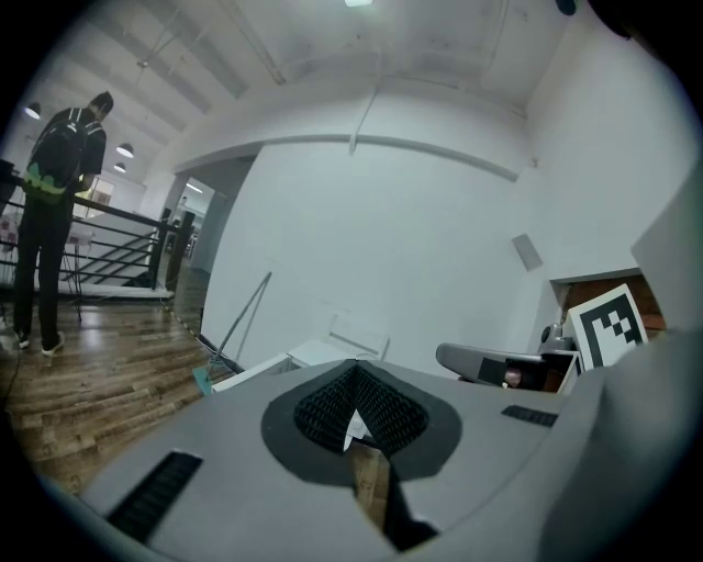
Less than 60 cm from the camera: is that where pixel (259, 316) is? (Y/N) N
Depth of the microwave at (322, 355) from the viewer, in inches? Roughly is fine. 30 in
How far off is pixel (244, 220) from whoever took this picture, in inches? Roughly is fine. 48 in
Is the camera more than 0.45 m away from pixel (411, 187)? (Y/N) Y
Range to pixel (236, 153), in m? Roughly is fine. 1.43 m
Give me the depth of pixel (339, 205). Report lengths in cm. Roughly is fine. 103 cm
